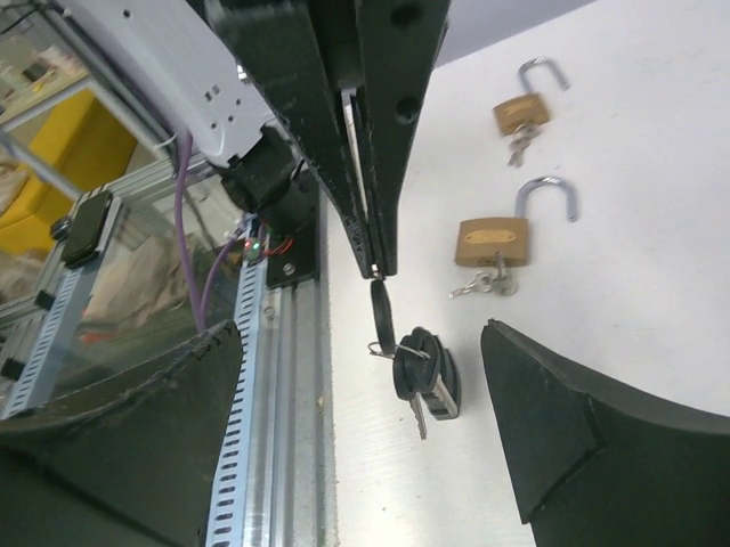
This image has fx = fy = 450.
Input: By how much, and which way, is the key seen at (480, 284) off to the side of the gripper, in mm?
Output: For the key seen at (480, 284): 108 mm to the right.
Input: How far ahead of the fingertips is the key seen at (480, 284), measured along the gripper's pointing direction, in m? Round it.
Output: 0.18 m in the pointing direction.
